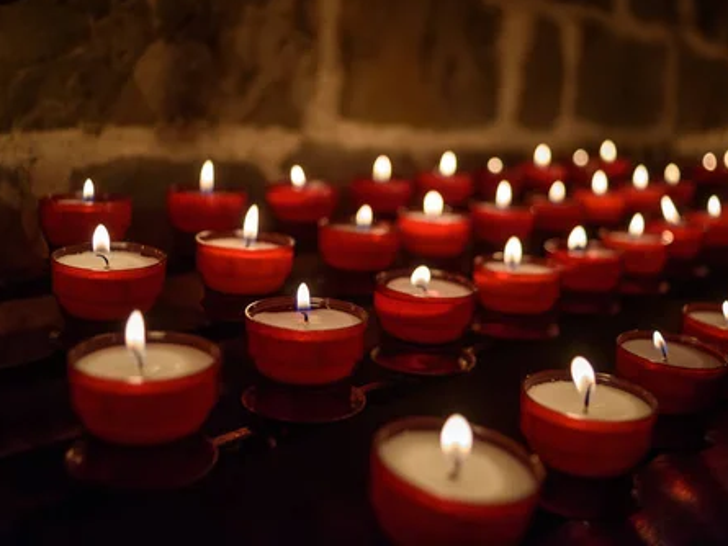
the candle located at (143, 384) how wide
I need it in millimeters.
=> Approx. 60 mm.
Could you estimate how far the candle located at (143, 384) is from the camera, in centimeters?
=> Approx. 52.1 cm.
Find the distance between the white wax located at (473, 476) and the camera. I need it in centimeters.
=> Approx. 52.4 cm.
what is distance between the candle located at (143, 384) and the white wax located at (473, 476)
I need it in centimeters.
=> Approx. 13.6 cm.
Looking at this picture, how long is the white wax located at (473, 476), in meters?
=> Approx. 0.064 m.
